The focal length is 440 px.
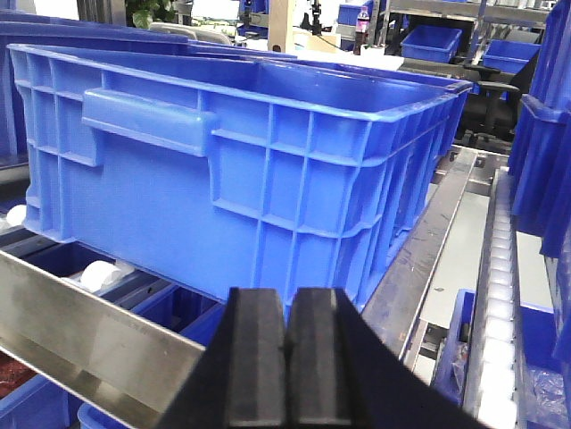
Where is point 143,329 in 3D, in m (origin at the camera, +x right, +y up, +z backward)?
(-0.090, -0.082, -0.284)

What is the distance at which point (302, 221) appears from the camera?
0.927ft

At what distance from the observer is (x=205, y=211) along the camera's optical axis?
314 millimetres

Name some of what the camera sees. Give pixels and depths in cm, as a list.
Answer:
- large blue bin (242, 160): 28.7 cm

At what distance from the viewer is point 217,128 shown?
11.19 inches

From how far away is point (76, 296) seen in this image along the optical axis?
310 millimetres

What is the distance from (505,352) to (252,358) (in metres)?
0.328

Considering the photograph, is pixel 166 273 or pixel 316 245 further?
pixel 166 273

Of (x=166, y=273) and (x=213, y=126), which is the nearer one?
(x=213, y=126)

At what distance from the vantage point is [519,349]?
1.174 ft

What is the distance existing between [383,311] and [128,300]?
20.5 cm

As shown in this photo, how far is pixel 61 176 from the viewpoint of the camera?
14.44 inches

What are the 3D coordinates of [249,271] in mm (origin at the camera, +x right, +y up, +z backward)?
(-25, -50, -312)

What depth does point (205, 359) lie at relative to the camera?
0.278ft

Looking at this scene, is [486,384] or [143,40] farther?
[143,40]

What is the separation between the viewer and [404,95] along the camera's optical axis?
642 millimetres

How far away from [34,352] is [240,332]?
13.31 inches

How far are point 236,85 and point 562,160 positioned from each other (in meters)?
0.449
